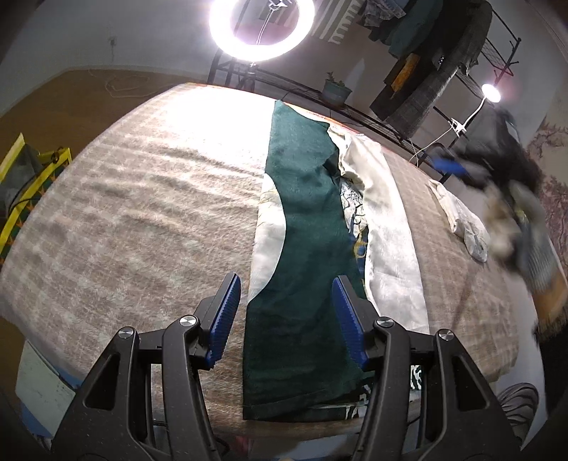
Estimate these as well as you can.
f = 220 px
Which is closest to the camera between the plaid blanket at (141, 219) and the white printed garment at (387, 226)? plaid blanket
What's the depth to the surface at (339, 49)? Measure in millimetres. 1006
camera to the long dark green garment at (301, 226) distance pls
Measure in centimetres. 24.2
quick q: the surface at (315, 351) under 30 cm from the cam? yes
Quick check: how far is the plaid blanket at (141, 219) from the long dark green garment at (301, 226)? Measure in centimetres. 17.3
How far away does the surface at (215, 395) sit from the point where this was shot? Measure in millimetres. 119
